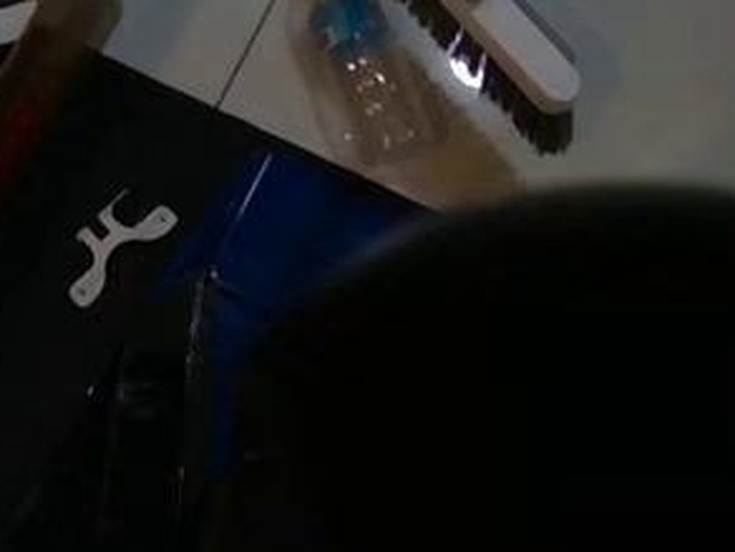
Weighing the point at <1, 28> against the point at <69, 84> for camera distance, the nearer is the point at <1, 28>.
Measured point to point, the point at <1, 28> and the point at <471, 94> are 38 centimeters apart.
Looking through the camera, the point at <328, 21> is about 80 centimeters away.
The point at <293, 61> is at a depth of 82 centimeters.
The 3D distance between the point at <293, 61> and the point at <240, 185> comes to 11 centimeters.
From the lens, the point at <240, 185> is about 80 centimeters away.
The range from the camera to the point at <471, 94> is 83 centimeters.
